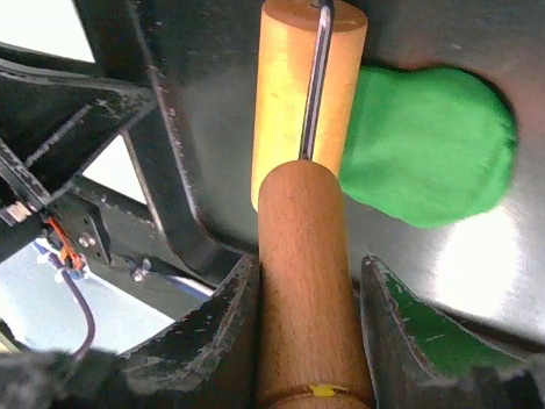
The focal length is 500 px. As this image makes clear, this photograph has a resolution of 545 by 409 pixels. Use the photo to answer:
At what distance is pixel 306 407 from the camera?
10.0cm

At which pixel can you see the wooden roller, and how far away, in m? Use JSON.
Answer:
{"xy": [287, 55], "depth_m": 0.173}

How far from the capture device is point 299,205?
5.53 inches

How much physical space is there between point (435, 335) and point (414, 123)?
137mm

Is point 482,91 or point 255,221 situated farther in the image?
point 255,221

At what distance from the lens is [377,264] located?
0.13 metres

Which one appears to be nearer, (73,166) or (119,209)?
(73,166)

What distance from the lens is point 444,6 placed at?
0.17 metres

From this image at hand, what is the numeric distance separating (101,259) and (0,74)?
273 millimetres

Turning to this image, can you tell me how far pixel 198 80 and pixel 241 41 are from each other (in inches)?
1.69

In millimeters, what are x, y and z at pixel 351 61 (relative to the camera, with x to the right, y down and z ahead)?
(29, -53, 181)

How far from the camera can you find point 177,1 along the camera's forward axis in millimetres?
245

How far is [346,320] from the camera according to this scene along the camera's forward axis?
0.12 metres

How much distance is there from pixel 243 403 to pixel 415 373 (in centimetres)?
4.7

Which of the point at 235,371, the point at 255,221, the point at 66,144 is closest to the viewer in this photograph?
the point at 235,371

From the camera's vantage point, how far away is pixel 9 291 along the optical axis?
74.1 cm

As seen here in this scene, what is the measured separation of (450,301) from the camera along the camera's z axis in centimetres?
26.0

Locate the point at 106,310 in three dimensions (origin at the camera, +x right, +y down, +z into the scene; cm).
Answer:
(-17.9, 11.6, 56.1)
